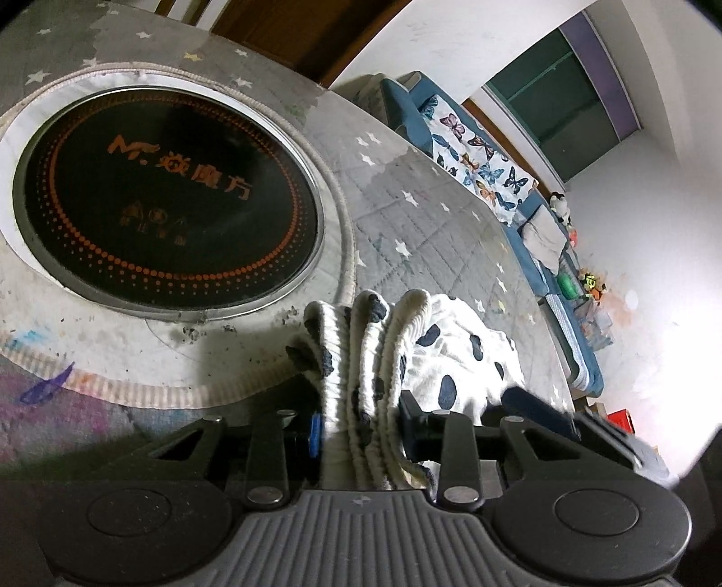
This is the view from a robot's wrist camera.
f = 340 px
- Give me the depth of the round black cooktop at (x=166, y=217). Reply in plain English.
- Looks like 166 mm.
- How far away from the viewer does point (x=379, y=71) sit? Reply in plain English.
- Point (x=379, y=71) sits about 1710 mm away.
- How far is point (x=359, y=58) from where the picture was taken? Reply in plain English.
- Somewhere near 1622 mm.
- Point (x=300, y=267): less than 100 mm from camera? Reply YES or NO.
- NO
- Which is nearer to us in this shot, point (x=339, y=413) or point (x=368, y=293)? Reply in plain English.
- It looks like point (x=339, y=413) is nearer.
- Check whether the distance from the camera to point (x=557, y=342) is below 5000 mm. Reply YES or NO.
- YES
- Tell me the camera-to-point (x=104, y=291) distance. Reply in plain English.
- Somewhere near 124 mm.
